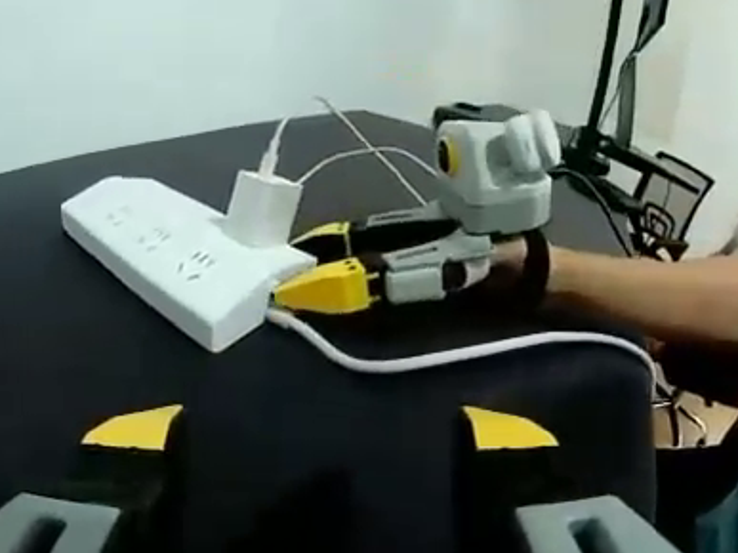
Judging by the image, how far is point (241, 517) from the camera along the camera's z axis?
140 mm

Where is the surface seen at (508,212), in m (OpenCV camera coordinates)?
(0.086, -0.037, 0.236)

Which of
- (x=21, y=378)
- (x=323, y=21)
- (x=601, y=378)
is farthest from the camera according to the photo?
(x=323, y=21)

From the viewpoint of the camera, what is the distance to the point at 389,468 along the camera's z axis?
17.9 centimetres

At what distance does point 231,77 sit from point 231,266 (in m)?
0.52

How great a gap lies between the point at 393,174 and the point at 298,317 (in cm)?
36.2

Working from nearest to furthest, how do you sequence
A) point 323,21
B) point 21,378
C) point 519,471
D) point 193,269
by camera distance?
point 519,471 → point 21,378 → point 193,269 → point 323,21

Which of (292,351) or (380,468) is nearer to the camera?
(380,468)

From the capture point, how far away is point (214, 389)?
19.5 centimetres

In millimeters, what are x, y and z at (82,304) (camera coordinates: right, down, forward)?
(-186, 23, 217)

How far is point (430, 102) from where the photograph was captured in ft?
4.29

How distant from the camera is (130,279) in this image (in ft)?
0.76

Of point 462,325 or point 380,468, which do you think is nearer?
point 380,468

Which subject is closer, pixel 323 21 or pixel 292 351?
pixel 292 351

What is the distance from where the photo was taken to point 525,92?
2171 millimetres

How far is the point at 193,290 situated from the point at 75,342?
0.08 metres

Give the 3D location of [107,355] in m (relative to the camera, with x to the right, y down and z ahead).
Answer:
(-0.145, 0.049, 0.191)

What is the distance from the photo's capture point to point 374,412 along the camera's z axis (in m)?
0.21

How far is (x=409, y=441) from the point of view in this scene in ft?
0.64

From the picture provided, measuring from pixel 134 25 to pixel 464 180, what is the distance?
1.642 ft

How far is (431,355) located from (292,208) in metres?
0.14

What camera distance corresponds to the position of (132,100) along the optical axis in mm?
467

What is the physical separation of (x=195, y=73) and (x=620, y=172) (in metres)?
2.21
